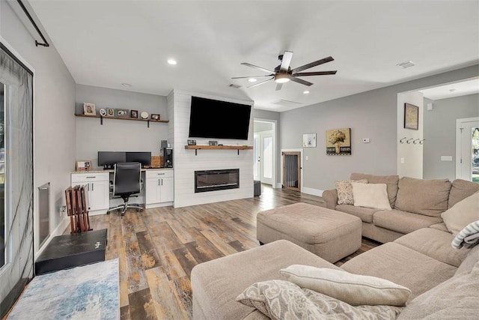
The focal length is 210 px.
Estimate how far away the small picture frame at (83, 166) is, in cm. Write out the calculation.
Edges: (75, 165), (91, 165)
True size ≈ 32.3 cm
Apparent size = 91 - 75 = 16 px
Distance = focal length · true size / apparent size = 210 · 32.3 / 16 = 423.9 cm
